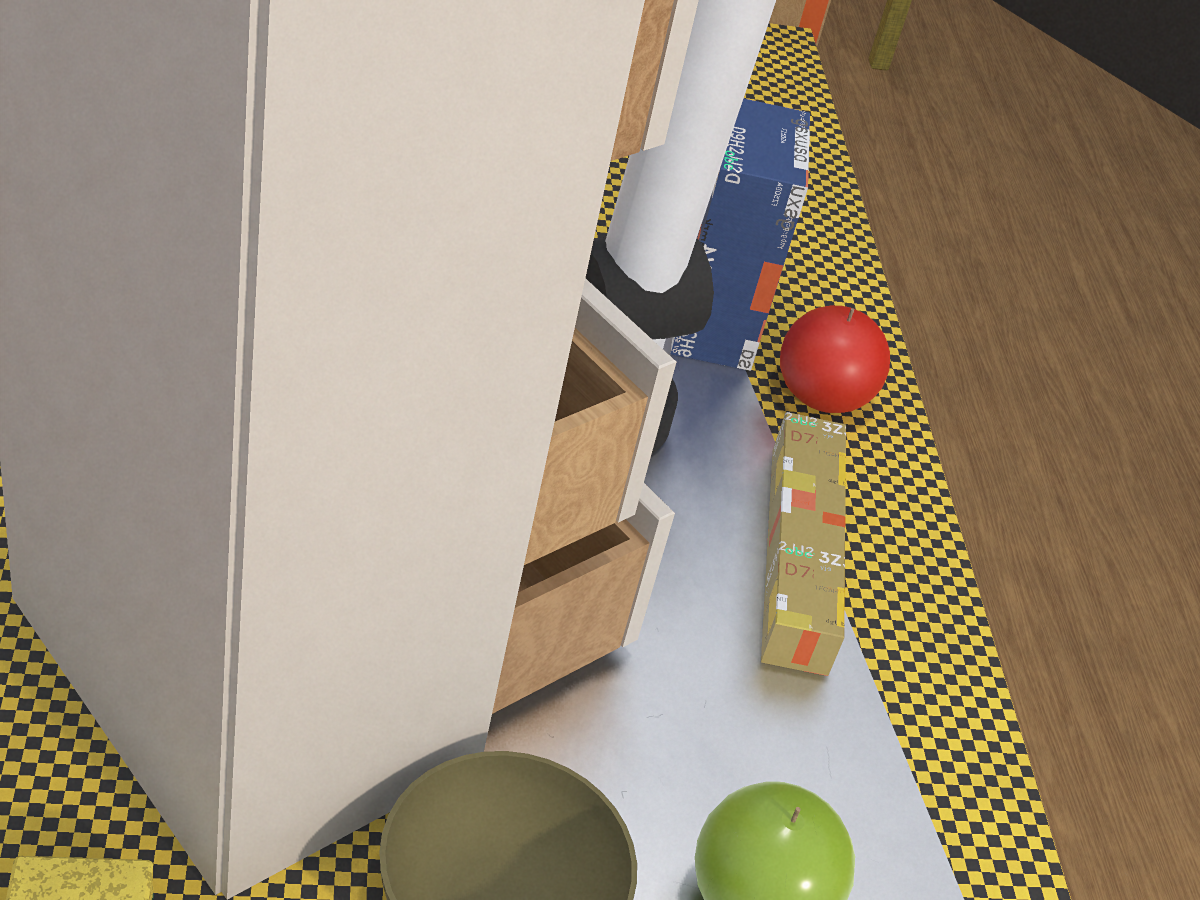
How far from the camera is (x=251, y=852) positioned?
33.58 inches

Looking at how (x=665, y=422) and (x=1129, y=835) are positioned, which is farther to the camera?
(x=1129, y=835)

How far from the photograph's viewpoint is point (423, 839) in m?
0.90

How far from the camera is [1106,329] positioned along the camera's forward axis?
280.2 cm

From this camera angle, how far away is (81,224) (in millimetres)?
698

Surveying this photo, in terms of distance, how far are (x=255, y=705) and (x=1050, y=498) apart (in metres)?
1.88

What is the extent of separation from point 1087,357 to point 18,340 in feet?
7.22

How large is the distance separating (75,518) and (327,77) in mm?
365

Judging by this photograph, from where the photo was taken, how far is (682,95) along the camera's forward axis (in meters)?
0.96

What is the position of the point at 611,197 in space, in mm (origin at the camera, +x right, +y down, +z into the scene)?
(9, -206, 1384)

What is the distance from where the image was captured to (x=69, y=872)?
828 mm

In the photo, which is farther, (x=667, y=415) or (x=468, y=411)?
(x=667, y=415)

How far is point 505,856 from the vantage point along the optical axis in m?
0.91

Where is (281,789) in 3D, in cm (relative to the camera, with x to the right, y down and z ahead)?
(-15.6, 16.7, 83.2)

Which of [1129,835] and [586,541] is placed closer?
[586,541]

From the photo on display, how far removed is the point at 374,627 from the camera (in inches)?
31.18

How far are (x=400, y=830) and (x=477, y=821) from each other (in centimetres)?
5.1
